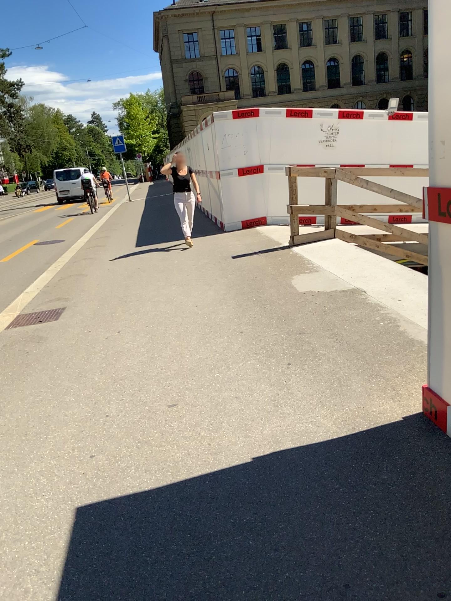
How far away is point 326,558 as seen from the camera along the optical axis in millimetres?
1706

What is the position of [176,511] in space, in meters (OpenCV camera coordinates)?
(-0.21, 0.87, 2.05)

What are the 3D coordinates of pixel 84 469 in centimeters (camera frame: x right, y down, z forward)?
(-68, 83, 242)

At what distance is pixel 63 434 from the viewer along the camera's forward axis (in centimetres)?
277

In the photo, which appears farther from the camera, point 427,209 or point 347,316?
point 347,316

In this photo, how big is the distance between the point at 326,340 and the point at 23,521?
7.30 feet

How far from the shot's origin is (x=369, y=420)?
2521 mm

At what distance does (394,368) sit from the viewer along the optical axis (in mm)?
3020

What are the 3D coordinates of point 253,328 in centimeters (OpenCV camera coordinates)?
(22, 24, 397)

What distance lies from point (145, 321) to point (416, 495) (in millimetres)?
2943

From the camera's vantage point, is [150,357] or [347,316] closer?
[150,357]

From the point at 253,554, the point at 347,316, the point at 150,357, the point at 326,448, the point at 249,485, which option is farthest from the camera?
the point at 347,316

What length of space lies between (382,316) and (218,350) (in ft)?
4.27

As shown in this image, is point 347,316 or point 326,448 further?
point 347,316

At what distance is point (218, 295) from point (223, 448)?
261 centimetres

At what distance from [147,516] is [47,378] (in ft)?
5.95

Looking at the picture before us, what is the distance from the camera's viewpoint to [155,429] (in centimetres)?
270

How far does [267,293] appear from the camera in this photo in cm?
481

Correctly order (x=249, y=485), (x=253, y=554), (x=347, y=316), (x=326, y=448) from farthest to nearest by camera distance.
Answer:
(x=347, y=316) > (x=326, y=448) > (x=249, y=485) > (x=253, y=554)

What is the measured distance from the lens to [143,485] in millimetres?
2242

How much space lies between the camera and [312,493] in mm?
2047

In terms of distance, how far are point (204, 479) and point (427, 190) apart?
5.26ft

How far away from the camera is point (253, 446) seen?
2430mm
